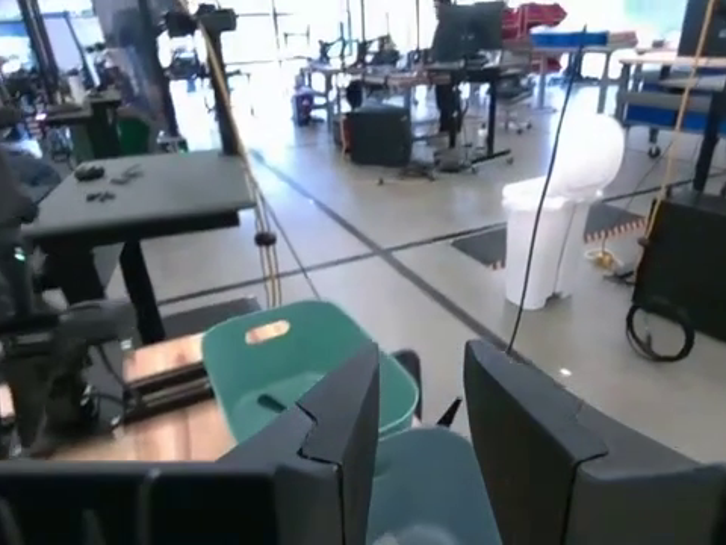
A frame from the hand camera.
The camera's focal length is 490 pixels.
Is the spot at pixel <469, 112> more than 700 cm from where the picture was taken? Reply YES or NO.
NO

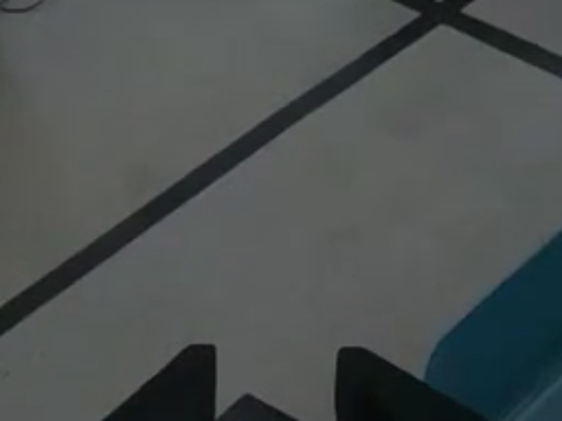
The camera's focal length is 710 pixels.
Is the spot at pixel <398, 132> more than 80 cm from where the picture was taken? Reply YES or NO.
YES

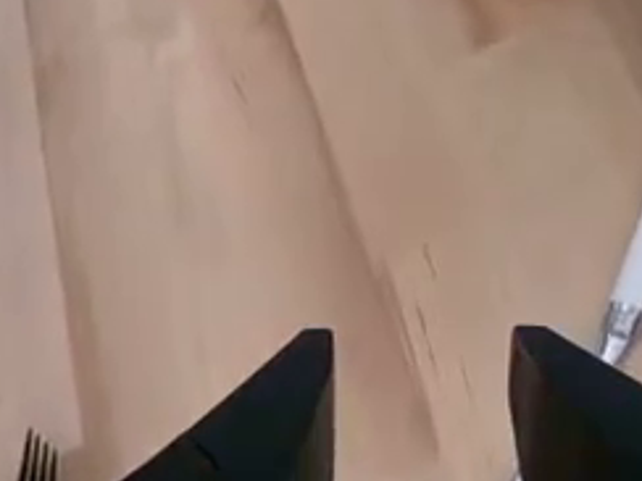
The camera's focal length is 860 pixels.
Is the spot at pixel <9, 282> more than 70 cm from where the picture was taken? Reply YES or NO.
NO

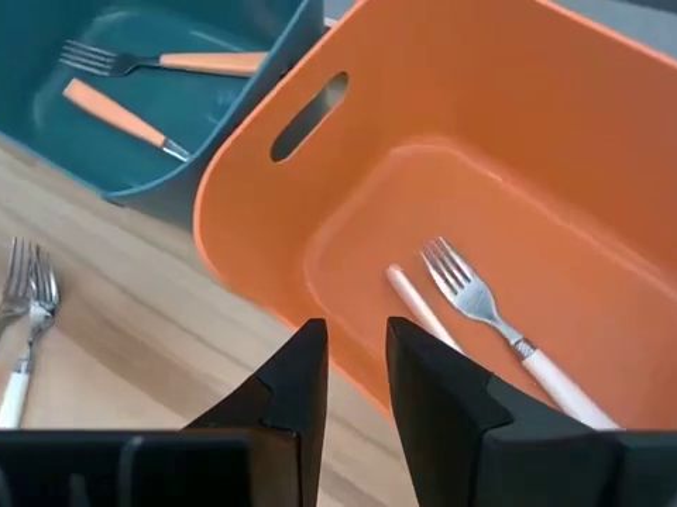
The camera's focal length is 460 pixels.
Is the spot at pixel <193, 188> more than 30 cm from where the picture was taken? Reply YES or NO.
NO

